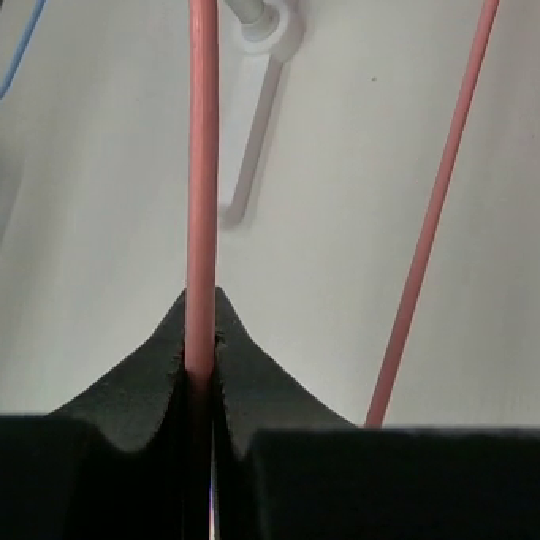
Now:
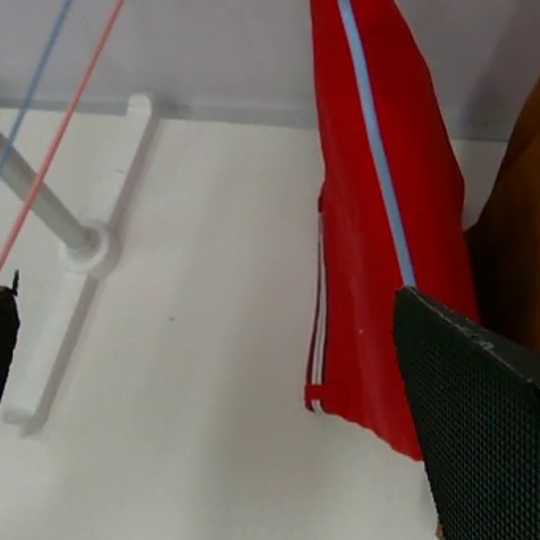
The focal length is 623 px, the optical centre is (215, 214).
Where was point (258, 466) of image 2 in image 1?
[515, 211]
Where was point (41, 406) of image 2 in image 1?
[238, 195]
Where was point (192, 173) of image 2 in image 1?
out of view
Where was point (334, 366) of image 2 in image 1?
out of view
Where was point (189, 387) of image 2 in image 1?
[407, 144]
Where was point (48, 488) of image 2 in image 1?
[257, 283]
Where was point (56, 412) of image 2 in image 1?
[255, 206]
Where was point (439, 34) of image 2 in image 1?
out of view
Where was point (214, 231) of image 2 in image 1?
out of view
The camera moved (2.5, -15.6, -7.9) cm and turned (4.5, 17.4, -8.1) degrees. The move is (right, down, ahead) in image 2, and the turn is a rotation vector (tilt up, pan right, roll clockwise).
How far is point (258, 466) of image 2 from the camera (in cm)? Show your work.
Same point in image 1: (515, 211)
Lens distortion: small
Without the rotation = (515, 211) rotated by (-4.5, -17.4, 8.1) degrees = (302, 284)
Shift in y = 284 - 466 = -182 px
Pixels from centre = 284 - 214 = 70 px
Depth = (focal length * move down - pixels from centre * move ahead) / shift = (623 * (-15.6) - 70 * (-7.9)) / (-182) = (-9718.8 - (-553)) / (-182) = -9165.8 / (-182) = 50.4 cm
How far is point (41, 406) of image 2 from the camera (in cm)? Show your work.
Same point in image 1: (238, 195)
Lens distortion: small
Without the rotation = (238, 195) rotated by (-4.5, -17.4, 8.1) degrees = (44, 234)
Shift in y = 234 - 406 = -172 px
Pixels from centre = 234 - 214 = 20 px
Depth = (focal length * move down - pixels from centre * move ahead) / shift = (623 * (-15.6) - 20 * (-7.9)) / (-172) = (-9718.8 - (-158)) / (-172) = -9560.8 / (-172) = 55.6 cm
